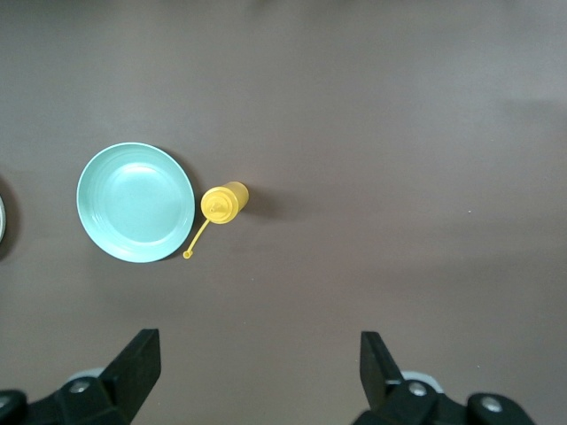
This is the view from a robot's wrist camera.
Judging by the image, how wide do you think the mint-green plate near (135, 192) is?
Best guess: 19.6 cm.
Depth reading at the mint-green plate near (135, 192)?
The mint-green plate near (135, 192) sits about 57.6 cm away.
